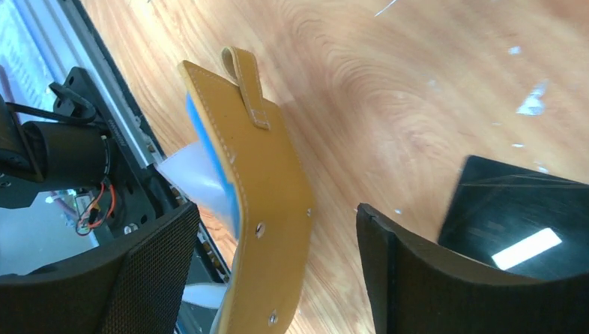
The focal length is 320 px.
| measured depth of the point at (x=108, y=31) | 32.0 centimeters |
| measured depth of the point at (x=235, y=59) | 16.6 centimeters |
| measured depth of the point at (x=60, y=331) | 6.1 centimeters |
